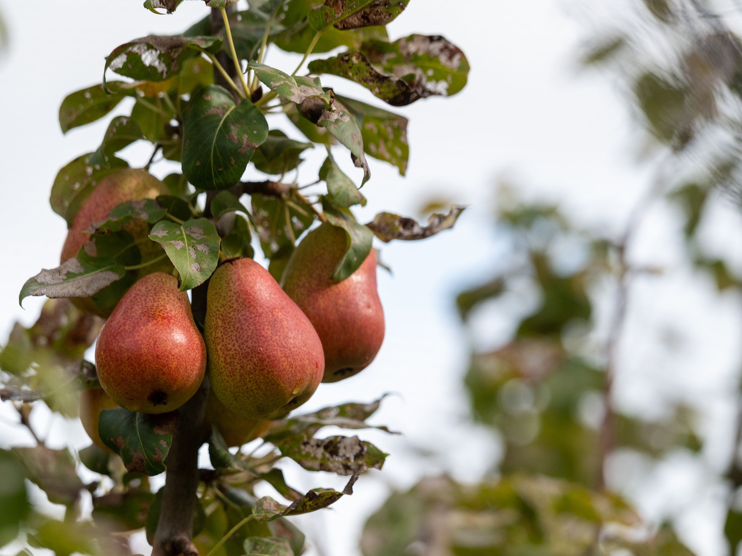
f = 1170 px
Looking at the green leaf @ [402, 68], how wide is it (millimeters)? about 42 mm
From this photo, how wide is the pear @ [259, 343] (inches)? about 2.3 in
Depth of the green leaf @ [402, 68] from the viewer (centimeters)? about 73.4 cm
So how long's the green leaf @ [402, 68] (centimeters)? about 10.0 cm
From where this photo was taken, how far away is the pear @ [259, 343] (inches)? about 25.4 in
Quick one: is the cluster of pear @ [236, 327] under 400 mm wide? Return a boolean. true
